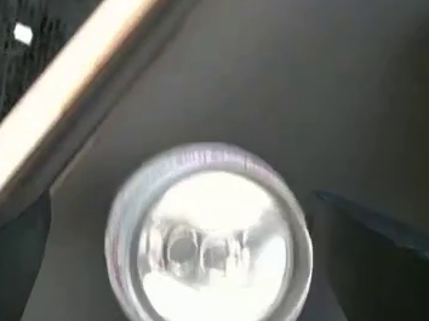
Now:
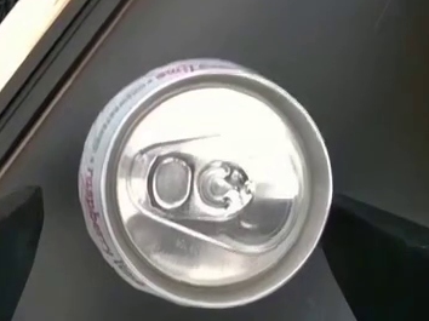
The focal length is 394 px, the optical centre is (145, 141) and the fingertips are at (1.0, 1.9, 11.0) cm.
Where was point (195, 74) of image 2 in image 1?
[208, 160]
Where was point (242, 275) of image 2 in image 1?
out of view
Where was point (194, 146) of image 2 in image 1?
[200, 221]
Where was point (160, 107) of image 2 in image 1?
[174, 189]
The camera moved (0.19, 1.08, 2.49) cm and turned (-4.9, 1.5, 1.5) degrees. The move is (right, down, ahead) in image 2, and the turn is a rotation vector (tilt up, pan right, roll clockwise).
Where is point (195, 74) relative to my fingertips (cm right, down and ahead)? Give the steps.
In image 1: (208, 160)
Lens distortion: small
With the camera's turn undone = (208, 160) rotated by (4.9, -1.5, -1.5) degrees = (197, 125)
Shift in y = 125 - 74 = 51 px
Pixels from centre = 125 - 141 = -16 px
Depth = (focal length * move down - pixels from centre * move ahead) / shift = (394 * 1.08 - (-16) * 2.49) / 51 = (425.52 - (-39.84)) / 51 = 465.36 / 51 = 9.1 cm
Right of the camera = (x - centre x) * depth / focal length = (195 - 145) * 9.1 / 394 = 1.2 cm
Down from the camera = (y - centre y) * depth / focal length = (74 - 141) * 9.1 / 394 = -1.5 cm
From the fingertips = (right, down, depth) - fingertips = (1.2, -1.5, 9.1) - (1.0, 1.9, 11.0) = (0.2, -3.4, -1.9) cm
Between the fingers? no
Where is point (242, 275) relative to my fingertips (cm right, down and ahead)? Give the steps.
In image 1: out of view, so can't triangulate
Depth: about 9.9 cm
Right of the camera = (x - centre x) * depth / focal length = (242 - 145) * 9.9 / 394 = 2.4 cm
Down from the camera = (y - centre y) * depth / focal length = (275 - 141) * 9.9 / 394 = 3.4 cm
From the fingertips = (right, down, depth) - fingertips = (2.4, 3.4, 9.9) - (1.0, 1.9, 11.0) = (1.4, 1.5, -1.1) cm
Between the fingers? maybe
